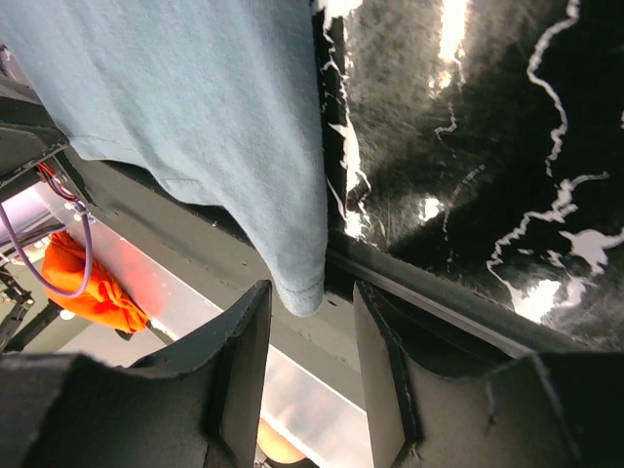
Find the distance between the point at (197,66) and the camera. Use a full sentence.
Along the camera's viewing axis, the point at (197,66) is 12.4 centimeters out.
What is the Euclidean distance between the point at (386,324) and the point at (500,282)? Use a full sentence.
A straight line from the point at (386,324) to the point at (500,282) would be 3.8 centimeters long.
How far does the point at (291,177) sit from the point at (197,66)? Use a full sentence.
In the real scene, the point at (197,66) and the point at (291,177) are separated by 4.8 centimeters, point to point.
